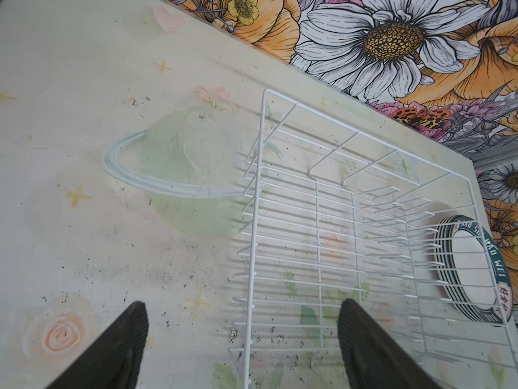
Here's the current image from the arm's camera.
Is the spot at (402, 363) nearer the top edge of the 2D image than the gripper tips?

No.

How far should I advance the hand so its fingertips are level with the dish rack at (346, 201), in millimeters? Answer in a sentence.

The gripper's remaining advance to be level with the dish rack at (346, 201) is 334 mm.

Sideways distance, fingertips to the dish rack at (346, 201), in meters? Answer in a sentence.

Laterally, the dish rack at (346, 201) lies away from the gripper tips by 0.199 m to the right.

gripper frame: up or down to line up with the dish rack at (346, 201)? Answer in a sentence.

For pointing at the dish rack at (346, 201), the required vertical shift in the gripper's frame is down.

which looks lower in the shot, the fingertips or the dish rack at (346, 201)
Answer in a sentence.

In the shot, the fingertips appear lower than the dish rack at (346, 201).

